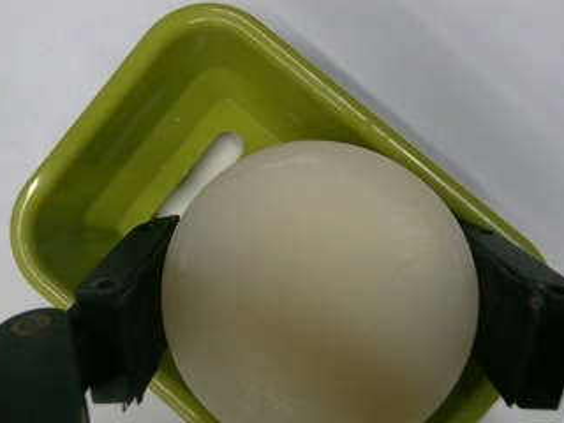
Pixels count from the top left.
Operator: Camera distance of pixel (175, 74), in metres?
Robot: 0.111 metres.
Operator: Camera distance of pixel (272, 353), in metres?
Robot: 0.073 metres.
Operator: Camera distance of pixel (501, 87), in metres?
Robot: 0.129 metres.
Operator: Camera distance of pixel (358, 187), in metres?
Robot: 0.074 metres.
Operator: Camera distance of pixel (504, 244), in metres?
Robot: 0.080 metres.
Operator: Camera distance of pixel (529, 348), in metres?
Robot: 0.067 metres.
